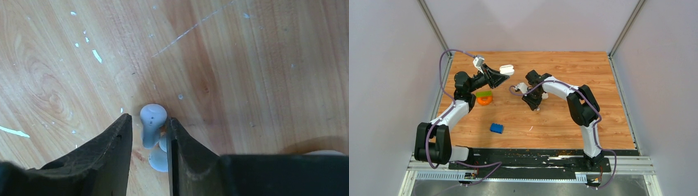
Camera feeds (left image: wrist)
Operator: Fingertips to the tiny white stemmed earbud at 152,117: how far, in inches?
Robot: roughly 0.1 in
